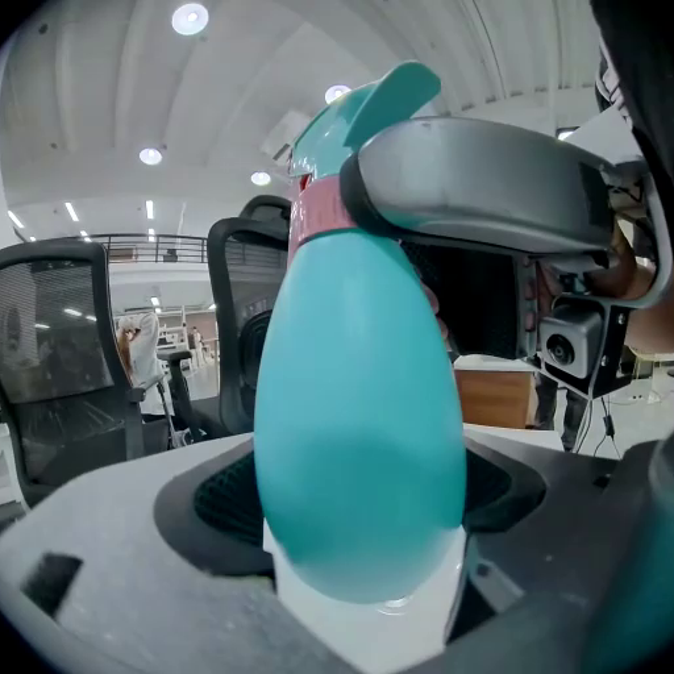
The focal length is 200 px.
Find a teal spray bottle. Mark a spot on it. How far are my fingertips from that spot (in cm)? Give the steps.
Where the fingertips would meet: pixel (370, 426), depth ≈ 11.0 cm
Teal spray bottle: pixel (361, 448), depth ≈ 5.9 cm
Ahead = object depth - fingertip depth = 5.9 - 11.0 = -5.1 cm
Right of the fingertips ≈ -0.6 cm
Down from the fingertips ≈ -1.7 cm
Distance = √(ahead² + right² + down²) = √((-5.1)² + (-0.6)² + (-1.7)²) = 5.4 cm
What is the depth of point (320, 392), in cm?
6.3
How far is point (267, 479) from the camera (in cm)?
6.6
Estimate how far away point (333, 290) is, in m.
0.07
